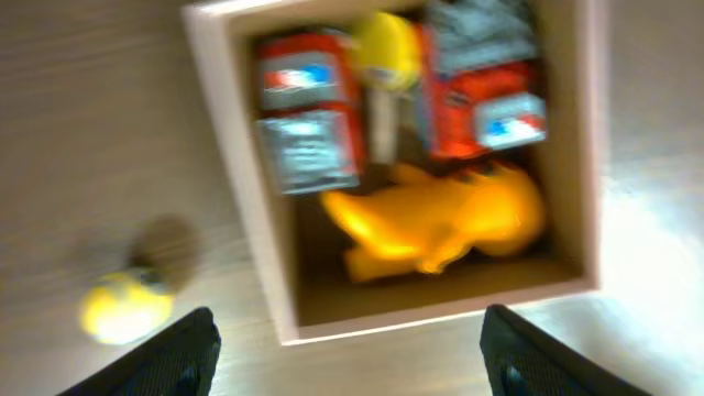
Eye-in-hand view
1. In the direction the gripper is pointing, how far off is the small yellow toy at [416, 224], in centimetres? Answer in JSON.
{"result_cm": 13.3}
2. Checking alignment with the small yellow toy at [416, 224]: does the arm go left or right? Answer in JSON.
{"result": "right"}
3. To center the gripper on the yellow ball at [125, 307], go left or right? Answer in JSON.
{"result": "left"}
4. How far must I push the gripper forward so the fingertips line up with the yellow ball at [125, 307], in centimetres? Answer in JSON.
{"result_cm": 13.1}
